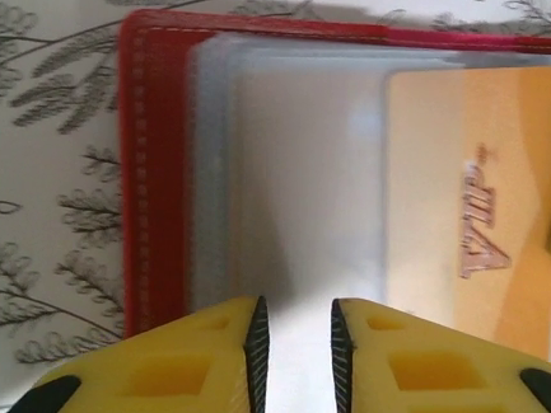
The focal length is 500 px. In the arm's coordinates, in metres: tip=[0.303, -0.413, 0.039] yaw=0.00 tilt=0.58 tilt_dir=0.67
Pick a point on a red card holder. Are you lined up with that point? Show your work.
Red card holder: at (157, 40)
Spot straight below the gripper: (276, 299)
Error right in the image ≈ -0.022 m
Error up in the image ≈ 0.053 m
Image right, in the arm's axes = (cos(yaw), sin(yaw)) = (cos(0.00), sin(0.00)) = (1.000, 0.000)
Image up, in the arm's axes = (-sin(yaw), cos(yaw)) = (0.000, 1.000)
Move = error right × image right + error up × image up = -0.022 × (1.000, 0.000) + 0.053 × (0.000, 1.000) = (-0.022, 0.053) m
Target = tip + move = (0.303, -0.413) + (-0.022, 0.053) = (0.281, -0.360) m
Distance to move = √((-0.022)² + 0.053²) = 0.057 m
Lined up (within 0.02 m)? 0.057 ≥ 0.02, so no
